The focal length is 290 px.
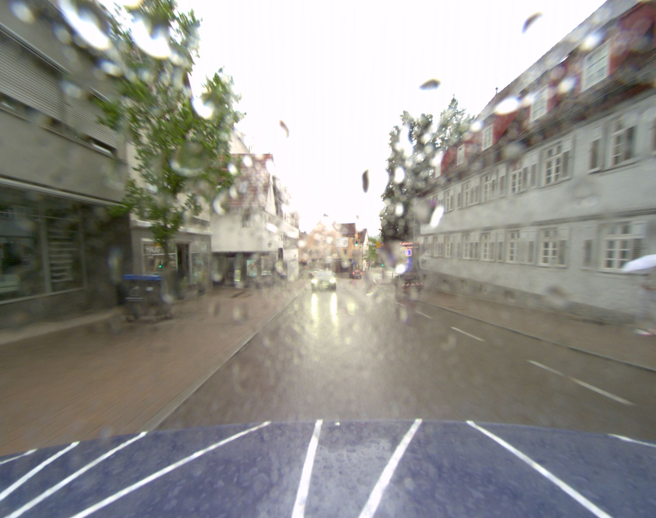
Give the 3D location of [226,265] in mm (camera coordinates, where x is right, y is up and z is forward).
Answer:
(-8312, -606, 23707)

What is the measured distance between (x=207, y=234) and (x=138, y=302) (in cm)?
946

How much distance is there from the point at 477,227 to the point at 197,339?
1441 cm

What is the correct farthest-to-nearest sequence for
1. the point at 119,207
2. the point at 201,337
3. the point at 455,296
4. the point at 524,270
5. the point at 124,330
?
the point at 455,296, the point at 524,270, the point at 119,207, the point at 124,330, the point at 201,337

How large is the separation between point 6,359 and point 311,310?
8.50 m

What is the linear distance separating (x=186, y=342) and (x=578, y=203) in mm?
12096

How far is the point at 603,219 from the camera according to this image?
872 centimetres

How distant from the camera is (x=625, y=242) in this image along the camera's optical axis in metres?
8.22

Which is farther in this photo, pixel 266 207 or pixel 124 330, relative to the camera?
pixel 266 207

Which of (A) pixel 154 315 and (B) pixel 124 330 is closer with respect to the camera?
(B) pixel 124 330

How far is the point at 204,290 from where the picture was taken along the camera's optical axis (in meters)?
14.5

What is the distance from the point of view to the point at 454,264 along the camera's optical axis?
18174 mm

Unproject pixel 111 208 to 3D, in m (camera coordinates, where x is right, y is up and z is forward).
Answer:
(-6.53, 1.52, 8.75)

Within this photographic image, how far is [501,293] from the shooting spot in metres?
13.5

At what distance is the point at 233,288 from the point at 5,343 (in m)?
14.5

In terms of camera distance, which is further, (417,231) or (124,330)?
(417,231)

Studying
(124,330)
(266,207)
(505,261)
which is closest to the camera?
(124,330)

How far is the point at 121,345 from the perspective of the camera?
604 centimetres

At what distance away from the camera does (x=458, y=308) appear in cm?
1252

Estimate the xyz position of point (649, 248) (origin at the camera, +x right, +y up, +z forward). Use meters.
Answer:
(8.01, 0.24, 7.53)

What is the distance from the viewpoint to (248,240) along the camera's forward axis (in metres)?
20.4

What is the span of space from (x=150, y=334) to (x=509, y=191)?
14.5m

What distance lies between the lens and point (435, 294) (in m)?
18.3
